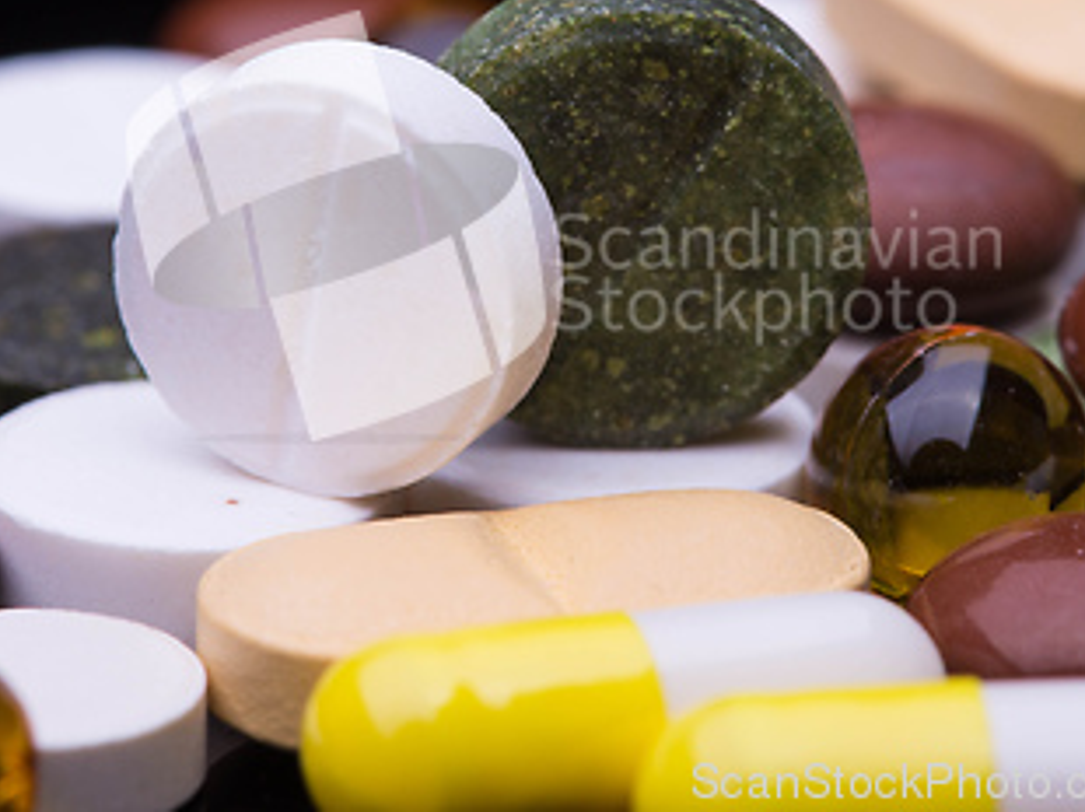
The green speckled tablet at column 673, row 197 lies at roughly 107 millimeters from the camera.
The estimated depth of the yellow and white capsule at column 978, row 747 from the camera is 90 millimeters.
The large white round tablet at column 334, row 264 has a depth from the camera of 103 millimeters.
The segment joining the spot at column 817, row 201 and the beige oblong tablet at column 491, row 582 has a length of 15 millimeters.
